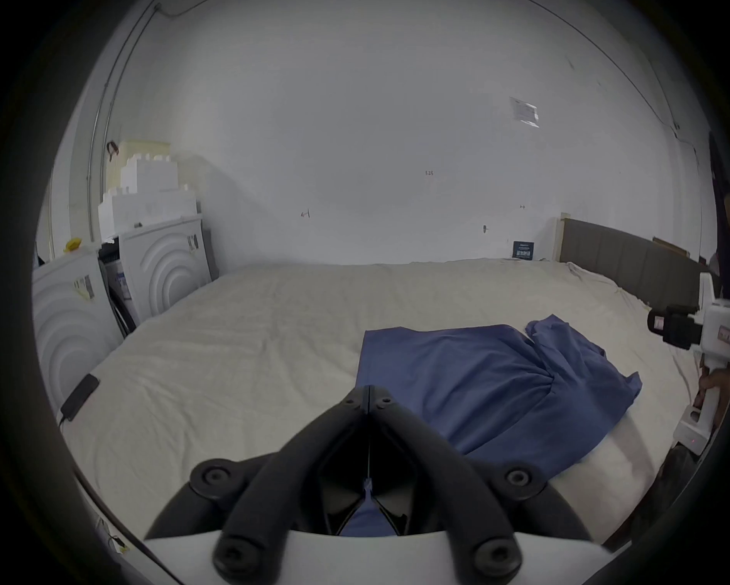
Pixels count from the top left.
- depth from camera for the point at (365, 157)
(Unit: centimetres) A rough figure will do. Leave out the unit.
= 96
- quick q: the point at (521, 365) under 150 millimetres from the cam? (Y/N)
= N.
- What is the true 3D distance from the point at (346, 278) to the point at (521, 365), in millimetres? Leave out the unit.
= 673
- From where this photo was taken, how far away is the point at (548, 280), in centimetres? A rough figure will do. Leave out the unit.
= 75
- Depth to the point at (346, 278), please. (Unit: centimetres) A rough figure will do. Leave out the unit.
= 86
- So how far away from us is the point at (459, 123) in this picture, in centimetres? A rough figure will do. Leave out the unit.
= 87
